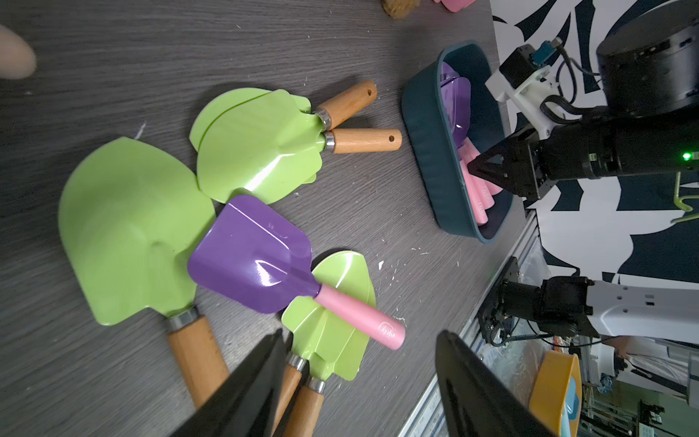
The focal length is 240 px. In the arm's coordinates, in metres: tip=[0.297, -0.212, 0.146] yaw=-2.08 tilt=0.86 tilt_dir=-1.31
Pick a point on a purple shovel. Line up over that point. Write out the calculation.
Purple shovel: pixel (251, 257)
Where the gripper would land: (254, 291)
Offset right in the image ≈ -0.003 m
Offset up in the image ≈ 0.024 m
Image right, in the arm's axes = (cos(yaw), sin(yaw)) = (cos(-2.08), sin(-2.08)) = (-0.487, -0.873)
Image up, in the arm's axes = (-sin(yaw), cos(yaw)) = (0.873, -0.487)
Move = offset right × image right + offset up × image up = -0.003 × (-0.487, -0.873) + 0.024 × (0.873, -0.487) = (0.022, -0.009) m
Goal = tip + move = (0.297, -0.212) + (0.022, -0.009) = (0.319, -0.221) m
Length of the move = √(0.022² + (-0.009)²) = 0.024 m
Lined up before moving (within 0.02 m)? 0.024 ≥ 0.02, so no
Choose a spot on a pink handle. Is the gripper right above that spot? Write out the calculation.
Pink handle: pixel (365, 317)
Where the gripper would land: (254, 291)
Offset right in the image ≈ 0.094 m
Offset up in the image ≈ -0.032 m
Image right, in the arm's axes = (cos(yaw), sin(yaw)) = (cos(-2.08), sin(-2.08)) = (-0.487, -0.873)
Image up, in the arm's axes = (-sin(yaw), cos(yaw)) = (0.873, -0.487)
Move = offset right × image right + offset up × image up = 0.094 × (-0.487, -0.873) + (-0.032) × (0.873, -0.487) = (-0.074, -0.066) m
Goal = tip + move = (0.297, -0.212) + (-0.074, -0.066) = (0.223, -0.278) m
Length of the move = √((-0.074)² + (-0.066)²) = 0.099 m
Lined up (within 0.02 m)? 0.099 ≥ 0.02, so no
